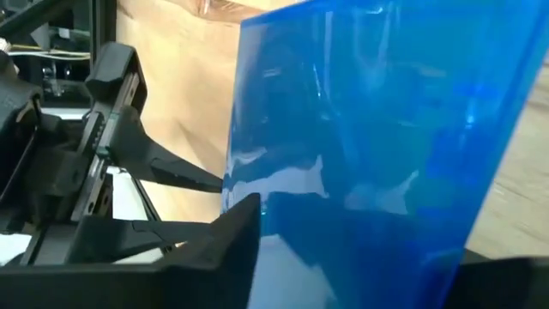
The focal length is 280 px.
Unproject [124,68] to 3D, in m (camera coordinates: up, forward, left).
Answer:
(0.055, 0.173, 0.097)

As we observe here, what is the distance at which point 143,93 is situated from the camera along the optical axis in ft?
0.65

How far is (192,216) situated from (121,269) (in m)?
0.21

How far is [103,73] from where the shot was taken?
0.17 meters

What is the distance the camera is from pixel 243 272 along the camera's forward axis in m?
0.08

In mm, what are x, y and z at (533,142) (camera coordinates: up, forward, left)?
(3, 72, -67)

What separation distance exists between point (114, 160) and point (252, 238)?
0.403 ft

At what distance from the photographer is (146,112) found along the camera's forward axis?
1.031 ft

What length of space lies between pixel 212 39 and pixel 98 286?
0.19 meters

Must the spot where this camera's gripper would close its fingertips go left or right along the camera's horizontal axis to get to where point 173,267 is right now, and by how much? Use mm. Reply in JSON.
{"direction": "left", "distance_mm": 25}

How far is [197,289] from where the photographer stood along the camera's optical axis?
0.151ft

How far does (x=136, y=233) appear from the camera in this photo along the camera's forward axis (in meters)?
0.15

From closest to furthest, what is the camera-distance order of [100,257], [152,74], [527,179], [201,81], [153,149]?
[527,179], [100,257], [153,149], [201,81], [152,74]

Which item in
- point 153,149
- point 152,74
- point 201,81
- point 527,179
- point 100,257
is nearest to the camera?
point 527,179

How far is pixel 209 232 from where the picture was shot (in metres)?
0.07

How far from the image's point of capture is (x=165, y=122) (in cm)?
27.0

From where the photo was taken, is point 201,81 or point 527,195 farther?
point 201,81

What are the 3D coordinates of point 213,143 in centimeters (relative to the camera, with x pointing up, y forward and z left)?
(0.8, 20.0, 4.8)

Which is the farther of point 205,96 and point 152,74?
point 152,74

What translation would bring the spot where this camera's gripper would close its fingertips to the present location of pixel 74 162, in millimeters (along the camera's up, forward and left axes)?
(15, 41, 123)

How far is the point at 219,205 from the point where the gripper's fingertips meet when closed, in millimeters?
106

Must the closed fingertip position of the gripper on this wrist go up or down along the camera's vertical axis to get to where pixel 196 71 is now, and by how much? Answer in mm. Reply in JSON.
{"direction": "up", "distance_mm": 84}

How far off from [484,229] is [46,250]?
0.618 feet

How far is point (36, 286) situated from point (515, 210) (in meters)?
0.10

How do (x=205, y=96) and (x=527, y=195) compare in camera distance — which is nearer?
(x=527, y=195)

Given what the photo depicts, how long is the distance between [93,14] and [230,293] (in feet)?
1.51

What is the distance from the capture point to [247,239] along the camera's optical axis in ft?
0.26
